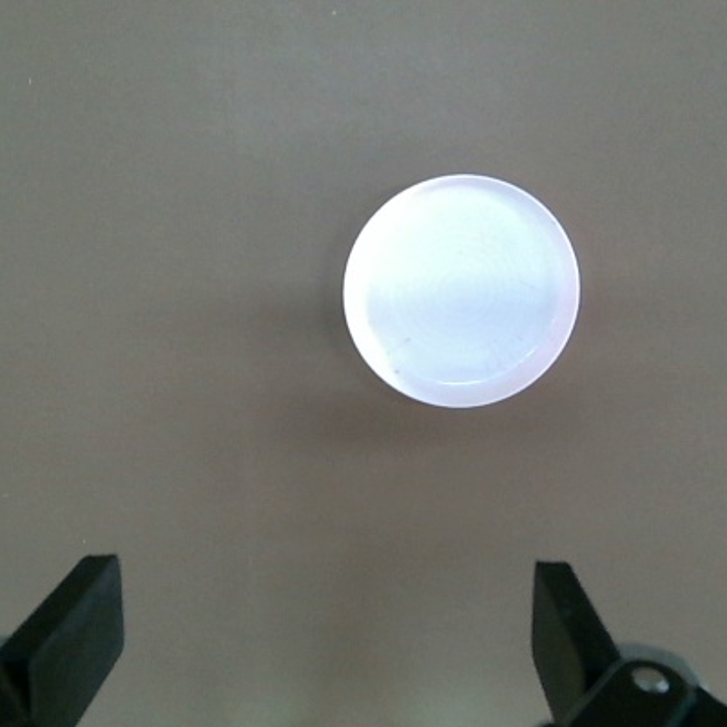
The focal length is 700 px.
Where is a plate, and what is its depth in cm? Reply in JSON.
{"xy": [461, 278], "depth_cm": 56.2}
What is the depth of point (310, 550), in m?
0.61
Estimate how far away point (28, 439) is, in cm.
59.7
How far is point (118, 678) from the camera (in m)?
0.64
